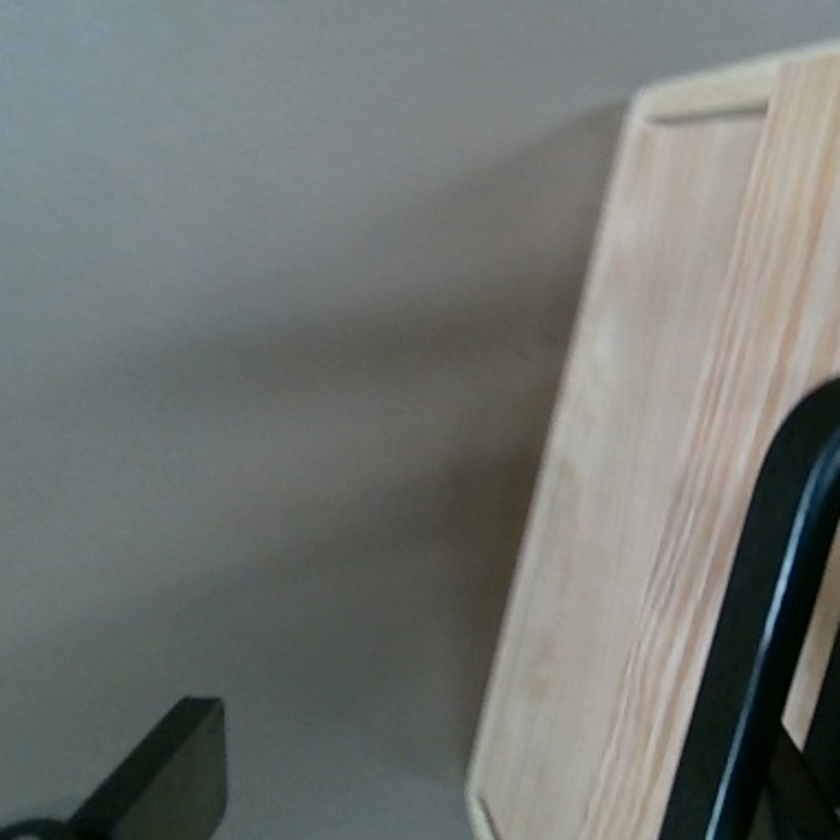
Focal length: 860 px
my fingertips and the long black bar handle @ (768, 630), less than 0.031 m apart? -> no
